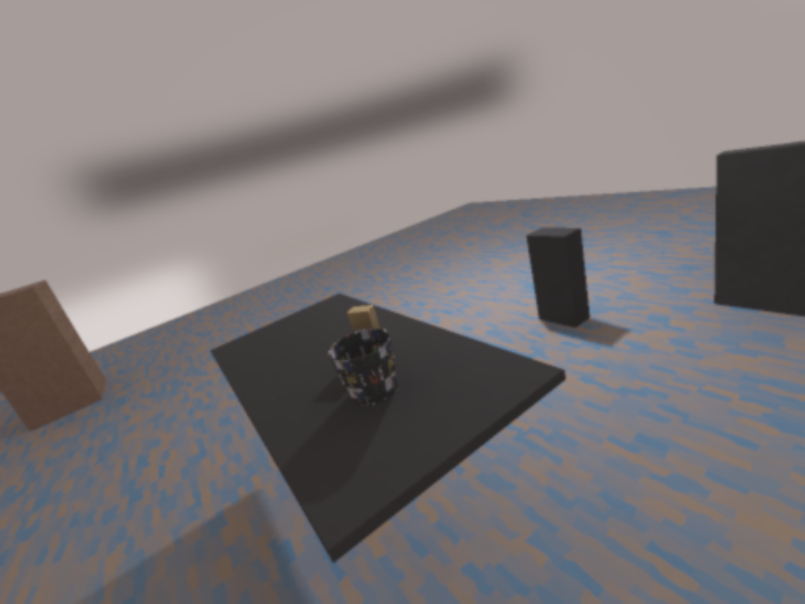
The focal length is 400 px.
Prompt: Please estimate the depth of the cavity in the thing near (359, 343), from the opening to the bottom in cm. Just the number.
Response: 13

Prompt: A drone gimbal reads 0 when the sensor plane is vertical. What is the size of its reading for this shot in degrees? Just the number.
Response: 20

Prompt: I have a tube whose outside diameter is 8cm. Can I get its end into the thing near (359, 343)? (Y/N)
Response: Y.

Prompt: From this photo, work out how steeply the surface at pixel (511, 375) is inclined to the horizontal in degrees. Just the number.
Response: 0

